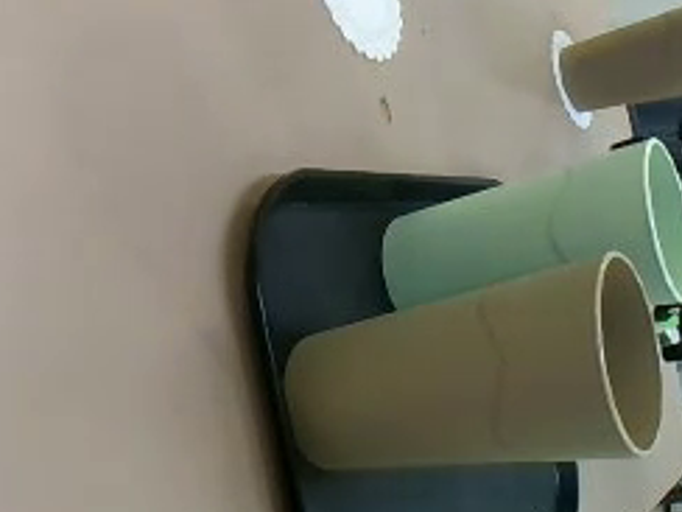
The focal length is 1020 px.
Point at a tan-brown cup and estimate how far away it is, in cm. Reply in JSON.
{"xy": [526, 370], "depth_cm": 39.5}
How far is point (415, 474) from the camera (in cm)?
55.8
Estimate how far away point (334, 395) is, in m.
0.441
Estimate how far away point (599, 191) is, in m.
0.492
